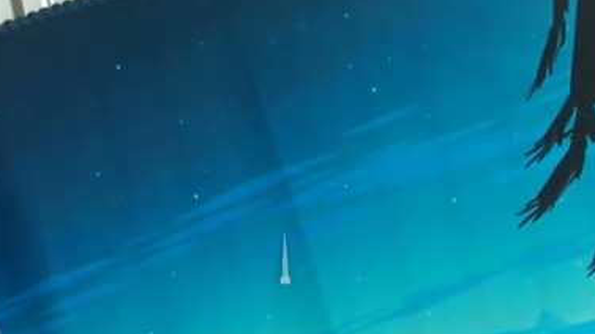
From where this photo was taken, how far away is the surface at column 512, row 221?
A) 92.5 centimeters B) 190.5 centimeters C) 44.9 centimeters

C

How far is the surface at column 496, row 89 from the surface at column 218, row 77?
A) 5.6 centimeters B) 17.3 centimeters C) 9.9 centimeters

B

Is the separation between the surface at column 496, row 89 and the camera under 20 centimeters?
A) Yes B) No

B

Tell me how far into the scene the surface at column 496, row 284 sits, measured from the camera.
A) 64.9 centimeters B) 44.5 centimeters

B

